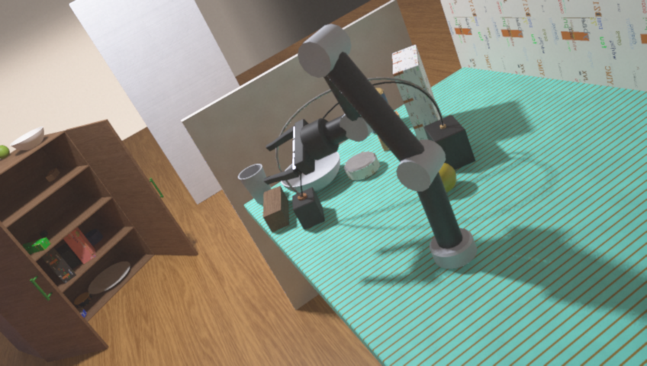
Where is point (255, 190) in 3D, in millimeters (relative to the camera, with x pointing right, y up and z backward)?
(-177, -19, -1383)

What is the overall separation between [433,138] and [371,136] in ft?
1.176

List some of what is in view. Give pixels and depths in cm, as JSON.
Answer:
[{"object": "cup", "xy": [255, 181], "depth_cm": 137.0}, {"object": "block", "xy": [275, 209], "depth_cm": 124.7}, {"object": "box", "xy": [412, 96], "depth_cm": 122.4}, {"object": "can", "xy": [362, 165], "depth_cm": 127.7}]

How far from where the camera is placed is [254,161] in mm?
1734

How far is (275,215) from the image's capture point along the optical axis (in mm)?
1241

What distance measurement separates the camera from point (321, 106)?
1.778 meters

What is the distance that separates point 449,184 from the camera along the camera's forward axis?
1.068 metres

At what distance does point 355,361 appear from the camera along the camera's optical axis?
163.8cm

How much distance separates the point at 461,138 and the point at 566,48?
0.364 m

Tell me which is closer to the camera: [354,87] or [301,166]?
[354,87]

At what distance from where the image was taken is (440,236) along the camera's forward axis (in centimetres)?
88.5

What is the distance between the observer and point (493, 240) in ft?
3.010

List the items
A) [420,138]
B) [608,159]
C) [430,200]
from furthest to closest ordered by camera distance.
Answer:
1. [420,138]
2. [608,159]
3. [430,200]

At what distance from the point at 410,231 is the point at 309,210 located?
0.829 ft

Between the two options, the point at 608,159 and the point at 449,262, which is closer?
the point at 449,262

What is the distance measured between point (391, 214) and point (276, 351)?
3.042ft

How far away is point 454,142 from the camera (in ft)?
3.691

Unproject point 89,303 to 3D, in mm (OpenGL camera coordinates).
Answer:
(-1182, -611, -2674)
